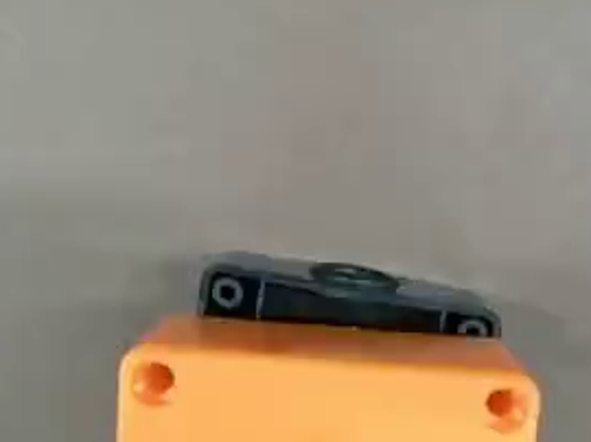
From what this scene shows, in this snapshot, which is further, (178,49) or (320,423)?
(178,49)

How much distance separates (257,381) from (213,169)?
8.6cm

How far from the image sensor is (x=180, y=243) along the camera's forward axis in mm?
228

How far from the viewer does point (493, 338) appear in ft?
0.624

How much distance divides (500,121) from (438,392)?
9.5cm

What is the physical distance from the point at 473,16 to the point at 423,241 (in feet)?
0.197

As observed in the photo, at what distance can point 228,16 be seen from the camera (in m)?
0.223

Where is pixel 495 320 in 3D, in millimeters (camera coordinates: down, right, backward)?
(23, 47, -193)

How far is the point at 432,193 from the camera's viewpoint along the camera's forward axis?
223 millimetres

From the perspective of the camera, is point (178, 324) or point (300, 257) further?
point (300, 257)

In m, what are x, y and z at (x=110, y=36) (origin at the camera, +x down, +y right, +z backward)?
(-0.047, -0.047, -0.225)

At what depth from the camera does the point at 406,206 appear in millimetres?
224

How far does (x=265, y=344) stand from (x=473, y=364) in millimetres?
40

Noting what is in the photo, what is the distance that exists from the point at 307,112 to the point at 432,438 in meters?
0.101

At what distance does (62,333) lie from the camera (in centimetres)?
23.1

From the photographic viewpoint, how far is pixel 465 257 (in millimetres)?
224

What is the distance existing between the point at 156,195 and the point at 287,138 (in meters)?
0.038

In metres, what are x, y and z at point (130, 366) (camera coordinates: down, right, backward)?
(0.026, -0.030, -0.155)

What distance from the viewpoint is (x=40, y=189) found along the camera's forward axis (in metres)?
0.229

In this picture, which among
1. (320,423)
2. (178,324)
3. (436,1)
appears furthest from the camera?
(436,1)

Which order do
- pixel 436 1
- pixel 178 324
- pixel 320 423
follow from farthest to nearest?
pixel 436 1, pixel 178 324, pixel 320 423

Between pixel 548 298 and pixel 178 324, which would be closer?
pixel 178 324

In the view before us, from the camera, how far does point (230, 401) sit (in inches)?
6.01
